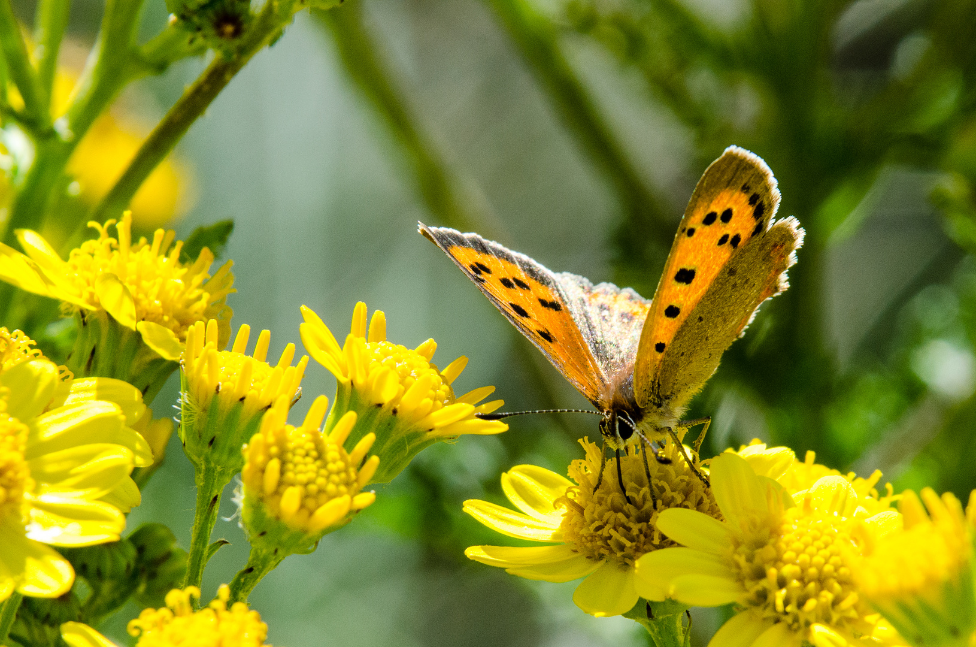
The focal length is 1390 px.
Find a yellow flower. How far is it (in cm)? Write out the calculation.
Location: (590, 523)
Edge pixels: (464, 552), (709, 496)
Size in pixels = sqrt((709 - 464)**2 + (552 - 496)**2) = 251 px
True size ~ 1.5 cm
Depth = focal length * true size / size in pixels = 1390 * 1.5 / 251 = 8.3 cm
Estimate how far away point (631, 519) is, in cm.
8.3
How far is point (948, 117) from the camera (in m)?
0.117
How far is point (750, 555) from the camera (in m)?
0.076
